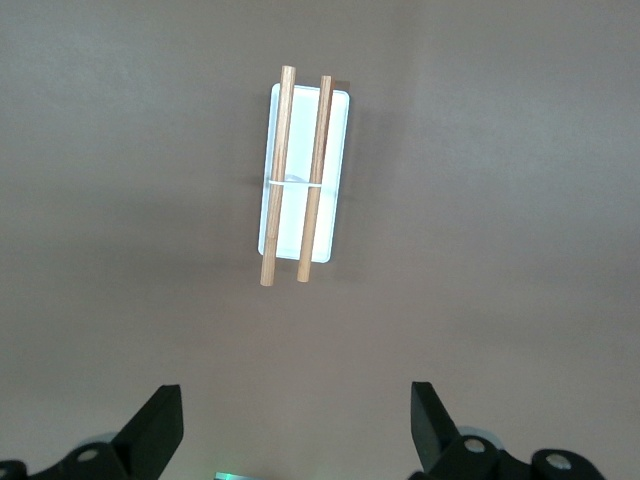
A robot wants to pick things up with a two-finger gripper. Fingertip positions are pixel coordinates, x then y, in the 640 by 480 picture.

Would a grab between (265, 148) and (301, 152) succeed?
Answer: Yes

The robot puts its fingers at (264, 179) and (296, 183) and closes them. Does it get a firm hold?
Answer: No

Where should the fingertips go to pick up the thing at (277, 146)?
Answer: [[264, 189], [295, 175]]

